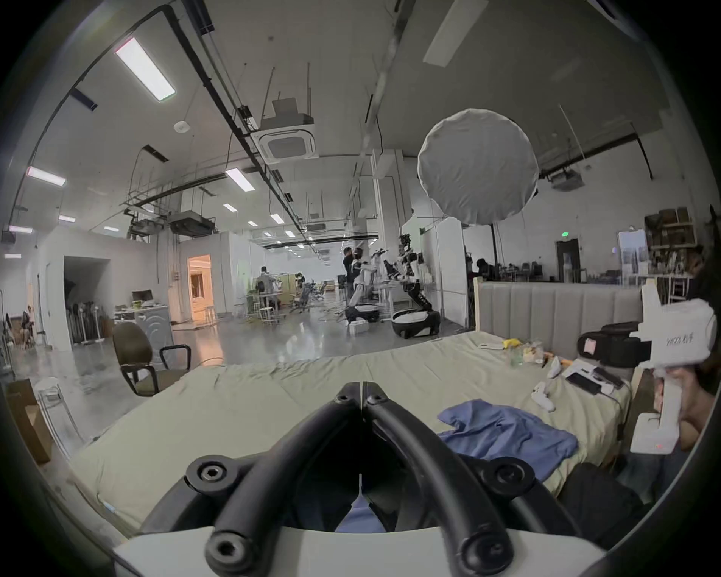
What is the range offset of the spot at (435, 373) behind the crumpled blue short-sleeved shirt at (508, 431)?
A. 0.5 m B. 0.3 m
A. 0.5 m

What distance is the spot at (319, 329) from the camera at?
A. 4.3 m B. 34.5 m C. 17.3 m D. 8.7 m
A. 4.3 m

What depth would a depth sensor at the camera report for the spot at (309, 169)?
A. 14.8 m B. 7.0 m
B. 7.0 m

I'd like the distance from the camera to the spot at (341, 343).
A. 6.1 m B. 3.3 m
B. 3.3 m

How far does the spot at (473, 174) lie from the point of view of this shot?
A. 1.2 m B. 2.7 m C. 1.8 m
A. 1.2 m

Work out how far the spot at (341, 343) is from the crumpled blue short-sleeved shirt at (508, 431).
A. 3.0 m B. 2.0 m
A. 3.0 m

